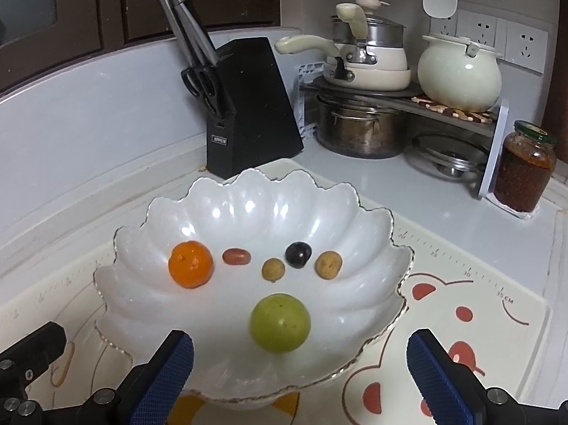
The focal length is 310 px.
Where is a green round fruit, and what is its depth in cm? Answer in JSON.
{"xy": [280, 324], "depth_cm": 23.6}
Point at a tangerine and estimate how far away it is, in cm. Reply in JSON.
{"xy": [191, 264], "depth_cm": 28.7}
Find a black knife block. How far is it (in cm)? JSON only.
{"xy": [250, 101], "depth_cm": 43.1}
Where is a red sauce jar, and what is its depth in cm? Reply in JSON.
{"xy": [524, 165], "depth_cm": 37.9}
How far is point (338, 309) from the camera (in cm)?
28.1
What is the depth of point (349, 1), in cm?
50.1
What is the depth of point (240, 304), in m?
0.291
